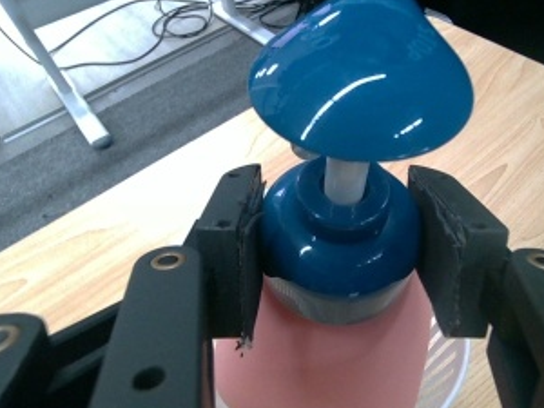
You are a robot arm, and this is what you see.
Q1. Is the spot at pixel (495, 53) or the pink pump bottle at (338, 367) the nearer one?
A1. the pink pump bottle at (338, 367)

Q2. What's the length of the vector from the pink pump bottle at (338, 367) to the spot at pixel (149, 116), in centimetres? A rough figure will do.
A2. 148 cm

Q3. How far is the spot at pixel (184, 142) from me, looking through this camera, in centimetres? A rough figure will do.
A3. 135 cm

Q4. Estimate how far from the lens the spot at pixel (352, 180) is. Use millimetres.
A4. 68 mm

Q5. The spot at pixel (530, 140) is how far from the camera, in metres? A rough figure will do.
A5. 0.32 m

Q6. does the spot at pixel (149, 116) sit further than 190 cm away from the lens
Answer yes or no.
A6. no

